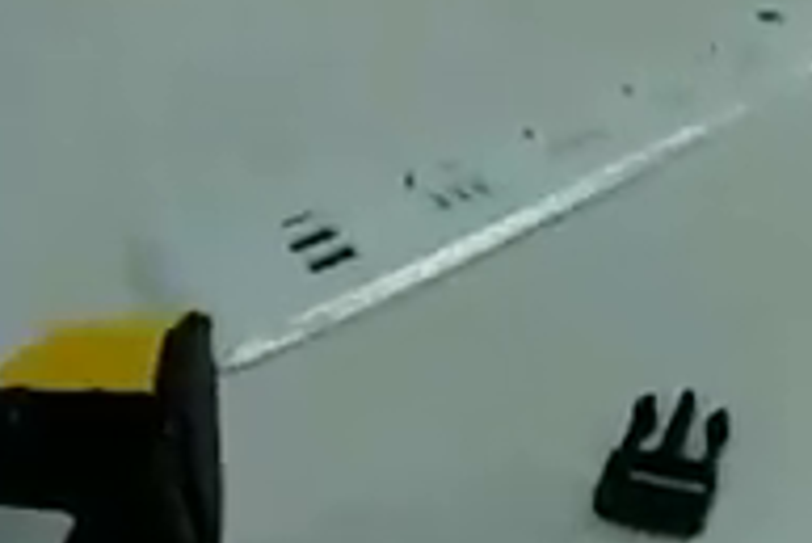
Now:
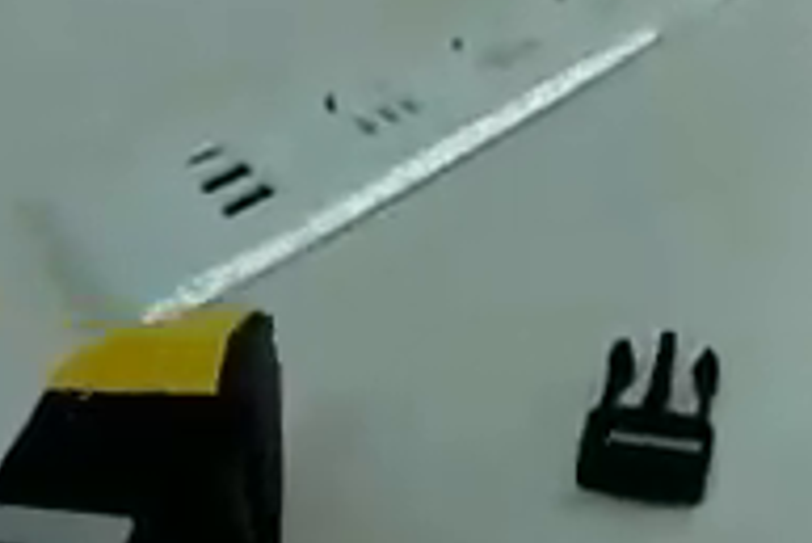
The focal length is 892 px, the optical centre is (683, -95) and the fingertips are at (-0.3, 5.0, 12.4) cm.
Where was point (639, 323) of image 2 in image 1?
[666, 381]
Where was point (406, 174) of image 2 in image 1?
[472, 244]
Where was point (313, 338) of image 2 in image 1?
[375, 382]
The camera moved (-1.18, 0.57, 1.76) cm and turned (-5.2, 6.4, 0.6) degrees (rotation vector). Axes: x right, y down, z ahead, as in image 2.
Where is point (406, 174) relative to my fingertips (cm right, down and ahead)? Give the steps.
Same point in image 1: (472, 244)
Lens distortion: too large to triangulate
Depth by eye ~ 17.9 cm
Right of the camera ~ -6.0 cm
Down from the camera ~ 5.8 cm
From the fingertips = (right, down, depth) - fingertips = (-6.0, 5.8, 17.9) - (-0.3, 5.0, 12.4) = (-5.7, 0.8, 5.5) cm
Would closing now pinch that exact spot? no
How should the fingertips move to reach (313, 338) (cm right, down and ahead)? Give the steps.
Same point in image 1: (375, 382)
Lens distortion: too large to triangulate
Depth by eye ~ 13.1 cm
Right of the camera ~ -6.4 cm
Down from the camera ~ 7.5 cm
From the fingertips = (right, down, depth) - fingertips = (-6.4, 7.5, 13.1) - (-0.3, 5.0, 12.4) = (-6.1, 2.5, 0.7) cm
Would closing now pinch that exact spot? no
